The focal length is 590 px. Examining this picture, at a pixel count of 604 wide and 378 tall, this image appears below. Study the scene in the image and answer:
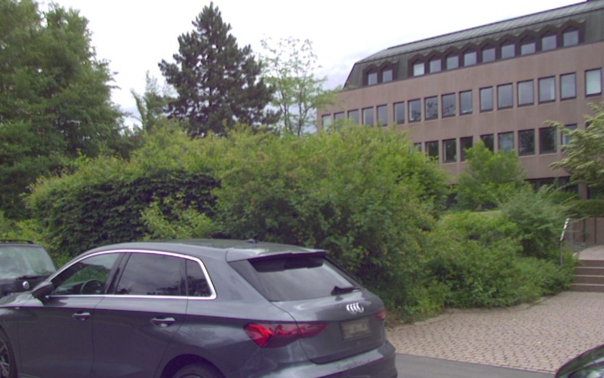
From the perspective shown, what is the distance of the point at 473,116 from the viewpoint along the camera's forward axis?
4984cm

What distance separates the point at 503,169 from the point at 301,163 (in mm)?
37382

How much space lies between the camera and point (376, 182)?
902 centimetres

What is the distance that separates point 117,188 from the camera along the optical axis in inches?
434

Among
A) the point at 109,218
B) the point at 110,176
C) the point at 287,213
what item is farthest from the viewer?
the point at 109,218

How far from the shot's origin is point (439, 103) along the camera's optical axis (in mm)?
51415

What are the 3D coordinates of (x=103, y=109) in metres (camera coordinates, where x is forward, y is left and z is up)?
(20.95, 7.27, 2.86)

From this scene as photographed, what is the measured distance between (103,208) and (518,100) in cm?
4308

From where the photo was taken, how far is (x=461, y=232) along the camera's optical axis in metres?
10.0

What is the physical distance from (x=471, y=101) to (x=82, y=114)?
4135cm

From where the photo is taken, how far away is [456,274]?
35.5 ft

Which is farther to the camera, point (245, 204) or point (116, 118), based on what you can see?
point (116, 118)

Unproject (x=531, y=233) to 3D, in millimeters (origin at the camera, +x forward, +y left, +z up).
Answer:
(11310, -3999, -783)

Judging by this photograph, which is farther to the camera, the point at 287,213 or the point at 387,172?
the point at 387,172

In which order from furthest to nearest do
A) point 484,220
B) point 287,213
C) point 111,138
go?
point 111,138 > point 484,220 > point 287,213

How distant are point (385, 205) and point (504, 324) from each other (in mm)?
2310

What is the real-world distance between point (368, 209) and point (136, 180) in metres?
4.63

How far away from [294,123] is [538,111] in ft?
60.1

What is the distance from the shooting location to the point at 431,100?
178 feet

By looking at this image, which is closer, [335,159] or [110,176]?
[335,159]

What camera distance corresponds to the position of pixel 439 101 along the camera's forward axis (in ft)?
169

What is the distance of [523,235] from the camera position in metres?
13.7

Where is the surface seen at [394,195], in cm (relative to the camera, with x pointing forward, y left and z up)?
(824, -120, -10)
